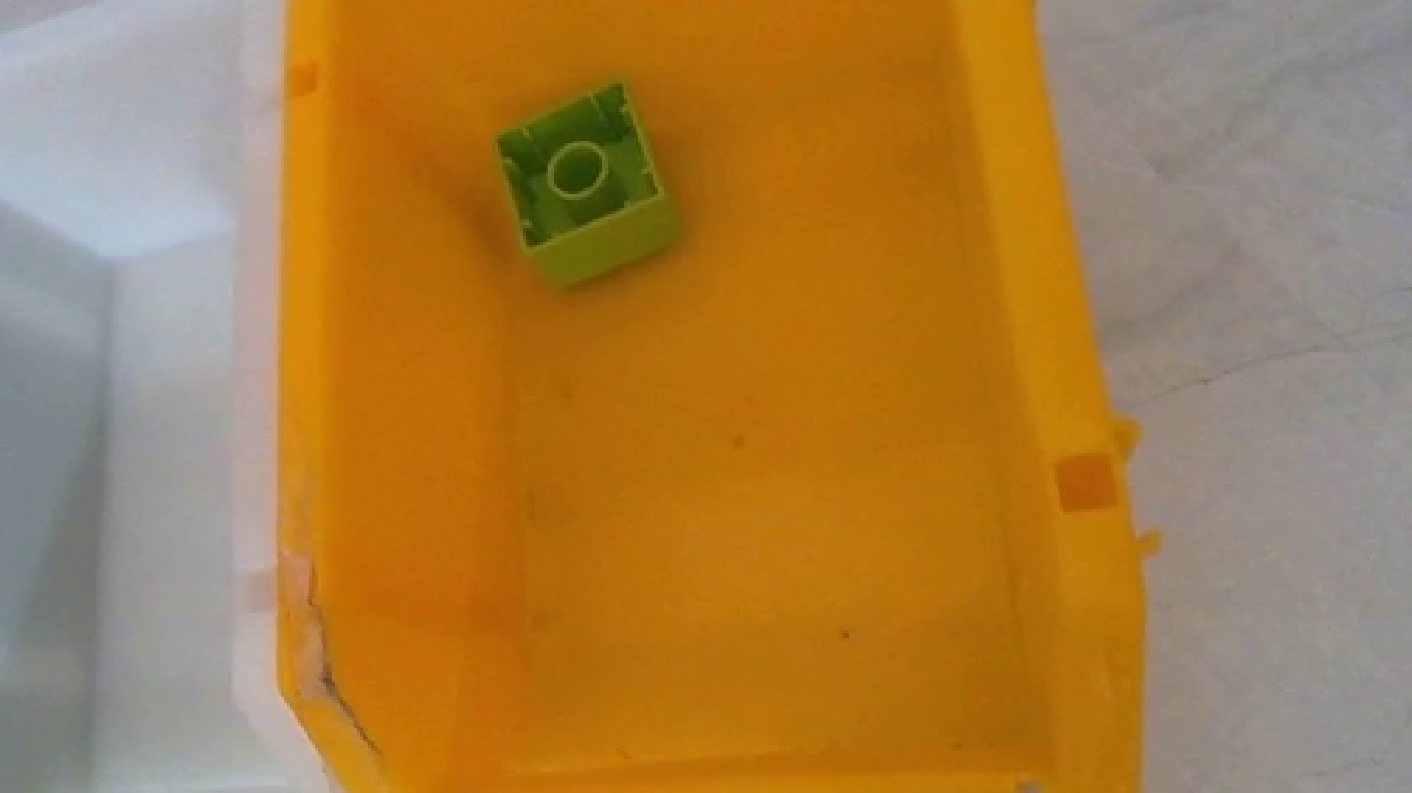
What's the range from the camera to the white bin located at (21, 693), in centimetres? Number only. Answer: 25.9
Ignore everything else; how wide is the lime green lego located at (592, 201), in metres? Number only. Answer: 0.031
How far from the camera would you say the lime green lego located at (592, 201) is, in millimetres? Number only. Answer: 233
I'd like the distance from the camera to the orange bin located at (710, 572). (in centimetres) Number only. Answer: 22.7
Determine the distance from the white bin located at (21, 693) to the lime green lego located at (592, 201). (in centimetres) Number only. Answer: 17.4
